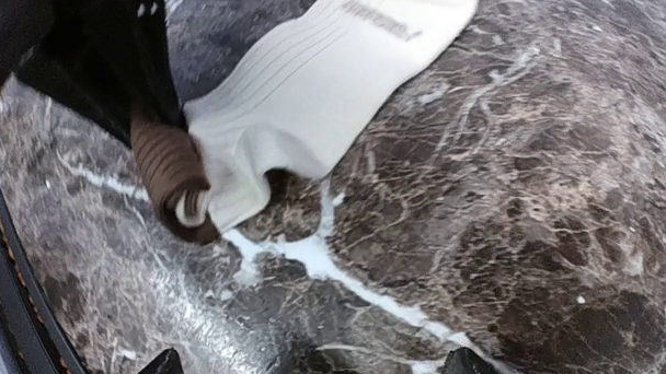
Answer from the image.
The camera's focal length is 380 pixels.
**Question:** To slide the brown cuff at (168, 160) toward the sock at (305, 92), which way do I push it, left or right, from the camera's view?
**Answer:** right

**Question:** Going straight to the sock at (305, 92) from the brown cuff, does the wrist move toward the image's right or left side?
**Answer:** right

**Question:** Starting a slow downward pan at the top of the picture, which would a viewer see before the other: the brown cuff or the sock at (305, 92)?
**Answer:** the sock

